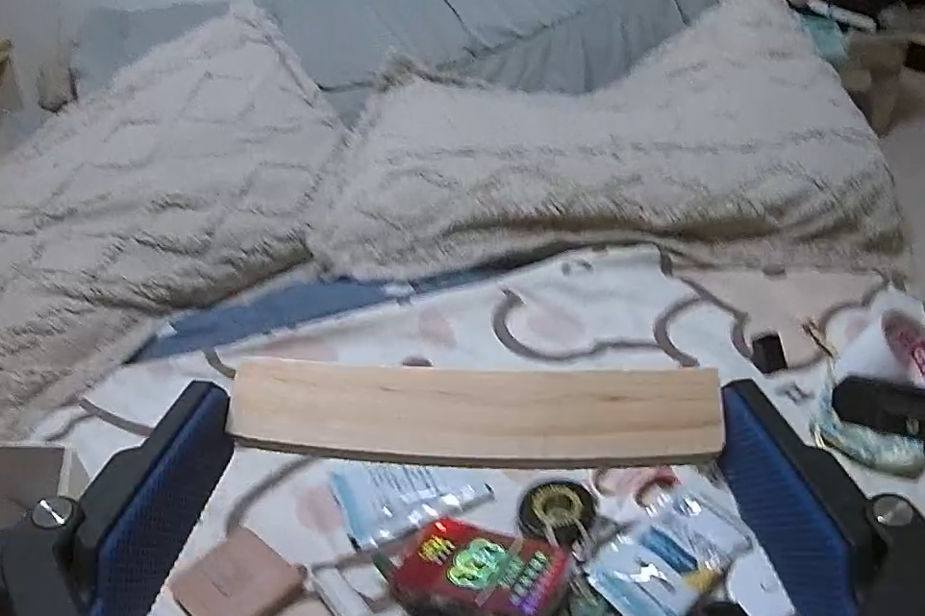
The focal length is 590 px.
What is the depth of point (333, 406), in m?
0.110
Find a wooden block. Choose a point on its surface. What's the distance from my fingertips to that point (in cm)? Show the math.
Where the fingertips would meet: pixel (464, 376), depth: about 13.1 cm
Wooden block: pixel (501, 418), depth: about 10.8 cm
Ahead = object depth - fingertip depth = 10.8 - 13.1 = -2.3 cm
Right of the fingertips: about 0.7 cm
Down from the fingertips: about 0.2 cm
Distance = sqrt(ahead^2 + right^2 + down^2) = sqrt((-2.3)^2 + 0.7^2 + 0.2^2) = 2.4 cm
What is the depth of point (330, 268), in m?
0.609
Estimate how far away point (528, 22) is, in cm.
92.9
